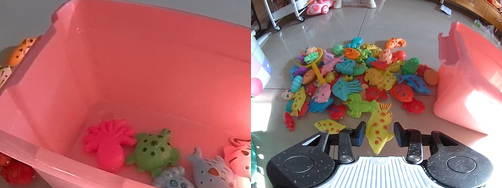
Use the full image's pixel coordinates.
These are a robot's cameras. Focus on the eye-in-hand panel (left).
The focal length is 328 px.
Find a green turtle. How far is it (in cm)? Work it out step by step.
Pixel: (153, 152)
Edge pixels: (127, 163), (171, 144)
Size in the image = sqrt((171 - 127)**2 + (163 - 144)**2) = 48 px
Real size ~ 5.6 cm
Depth = focal length * real size / size in the image = 328 * 5.6 / 48 = 38.3 cm
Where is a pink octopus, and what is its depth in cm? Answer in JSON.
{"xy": [107, 146], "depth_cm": 38.1}
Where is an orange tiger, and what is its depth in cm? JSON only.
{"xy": [241, 154], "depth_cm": 37.0}
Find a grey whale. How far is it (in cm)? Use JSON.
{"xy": [212, 172], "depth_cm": 35.5}
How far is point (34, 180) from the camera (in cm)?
37.5
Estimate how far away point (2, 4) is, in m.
0.577
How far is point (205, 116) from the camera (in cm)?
39.5
